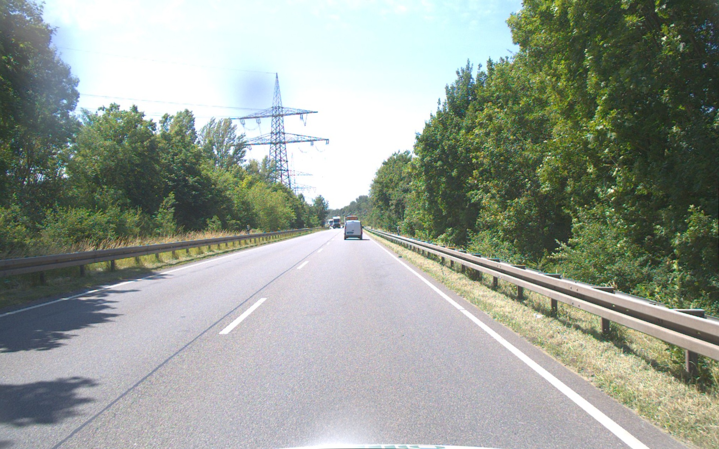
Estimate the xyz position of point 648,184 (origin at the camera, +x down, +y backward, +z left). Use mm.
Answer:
(-695, -12088, -5660)

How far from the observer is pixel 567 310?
394 inches

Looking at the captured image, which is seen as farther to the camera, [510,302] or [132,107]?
[132,107]

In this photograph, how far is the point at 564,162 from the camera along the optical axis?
1987cm

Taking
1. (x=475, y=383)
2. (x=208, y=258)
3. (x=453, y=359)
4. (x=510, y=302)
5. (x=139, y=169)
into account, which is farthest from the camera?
(x=139, y=169)

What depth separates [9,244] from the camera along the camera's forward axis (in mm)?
20710

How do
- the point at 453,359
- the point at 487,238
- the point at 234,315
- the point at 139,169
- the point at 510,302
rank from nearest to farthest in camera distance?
1. the point at 453,359
2. the point at 234,315
3. the point at 510,302
4. the point at 487,238
5. the point at 139,169

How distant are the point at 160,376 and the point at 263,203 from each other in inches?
2700

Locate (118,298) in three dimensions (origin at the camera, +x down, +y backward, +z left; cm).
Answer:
(146, -1196, 489)

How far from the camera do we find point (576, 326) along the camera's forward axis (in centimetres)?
844

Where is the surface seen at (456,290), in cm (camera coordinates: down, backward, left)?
(151, -1376, -208)

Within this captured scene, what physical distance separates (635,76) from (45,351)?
406 inches

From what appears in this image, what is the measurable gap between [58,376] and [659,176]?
10916 mm

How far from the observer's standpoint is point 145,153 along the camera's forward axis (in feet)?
159

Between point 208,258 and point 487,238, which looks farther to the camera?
point 487,238

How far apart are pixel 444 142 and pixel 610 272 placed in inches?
978

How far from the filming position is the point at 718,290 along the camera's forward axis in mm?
10781

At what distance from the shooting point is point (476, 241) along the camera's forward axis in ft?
110

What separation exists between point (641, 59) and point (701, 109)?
5.84 ft

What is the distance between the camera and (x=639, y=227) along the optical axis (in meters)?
15.1

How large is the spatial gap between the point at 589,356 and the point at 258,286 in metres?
9.09

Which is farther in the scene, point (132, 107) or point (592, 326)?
point (132, 107)

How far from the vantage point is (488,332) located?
8580mm
